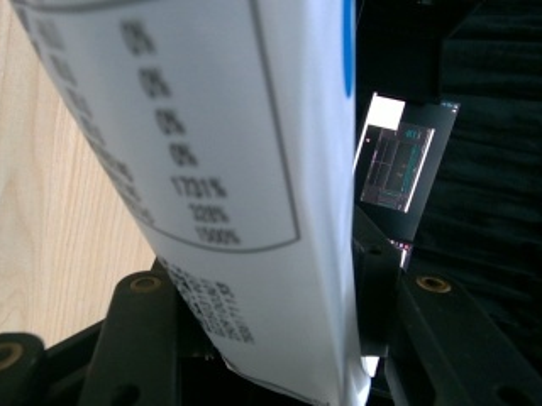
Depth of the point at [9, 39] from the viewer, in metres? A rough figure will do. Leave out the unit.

0.17

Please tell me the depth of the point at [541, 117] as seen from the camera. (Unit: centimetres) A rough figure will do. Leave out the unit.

191

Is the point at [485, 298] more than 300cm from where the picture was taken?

No.

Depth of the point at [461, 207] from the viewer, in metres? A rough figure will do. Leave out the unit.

2.01

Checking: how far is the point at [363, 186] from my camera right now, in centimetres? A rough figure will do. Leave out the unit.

194

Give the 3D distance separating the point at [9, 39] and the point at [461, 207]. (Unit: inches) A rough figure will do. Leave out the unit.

85

